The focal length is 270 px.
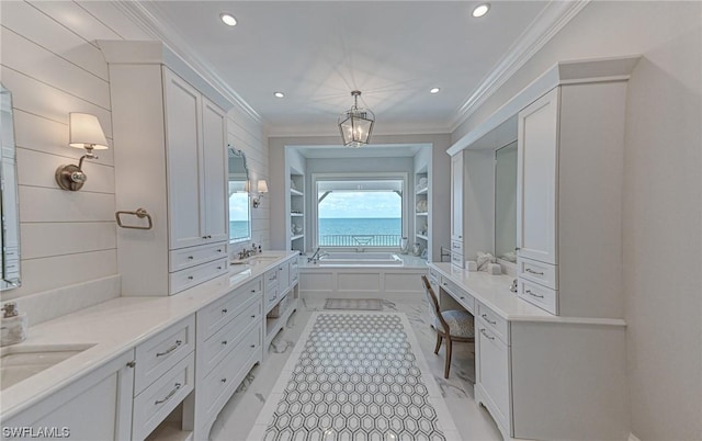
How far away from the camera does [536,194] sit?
181cm

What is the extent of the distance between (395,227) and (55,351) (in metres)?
5.64

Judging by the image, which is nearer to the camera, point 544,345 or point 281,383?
point 544,345

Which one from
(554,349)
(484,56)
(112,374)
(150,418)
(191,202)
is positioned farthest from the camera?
(484,56)

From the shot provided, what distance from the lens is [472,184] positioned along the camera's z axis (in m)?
3.02

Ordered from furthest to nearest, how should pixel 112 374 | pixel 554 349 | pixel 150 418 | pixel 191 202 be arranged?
pixel 191 202, pixel 554 349, pixel 150 418, pixel 112 374

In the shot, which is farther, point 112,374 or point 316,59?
point 316,59

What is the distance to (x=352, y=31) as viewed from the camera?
7.05 feet

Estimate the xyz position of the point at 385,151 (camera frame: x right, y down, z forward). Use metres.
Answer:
(0.71, -1.40, 5.59)

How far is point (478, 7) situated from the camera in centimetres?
190

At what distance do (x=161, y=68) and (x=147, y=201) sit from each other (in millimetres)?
825

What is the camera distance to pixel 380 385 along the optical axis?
2.24 m

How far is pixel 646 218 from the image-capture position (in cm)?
144

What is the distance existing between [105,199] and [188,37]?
58.2 inches

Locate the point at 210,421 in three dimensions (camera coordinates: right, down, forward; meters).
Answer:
(-0.88, 1.26, 1.71)

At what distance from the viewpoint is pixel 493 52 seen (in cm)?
244

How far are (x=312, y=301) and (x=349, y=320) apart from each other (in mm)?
1052

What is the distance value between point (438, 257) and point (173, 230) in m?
3.73

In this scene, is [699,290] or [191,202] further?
[191,202]

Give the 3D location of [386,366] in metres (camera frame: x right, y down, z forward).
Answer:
(0.33, 1.35, 2.52)

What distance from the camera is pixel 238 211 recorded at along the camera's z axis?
134 inches

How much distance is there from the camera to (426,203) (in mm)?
5320

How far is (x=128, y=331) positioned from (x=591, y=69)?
8.89 feet
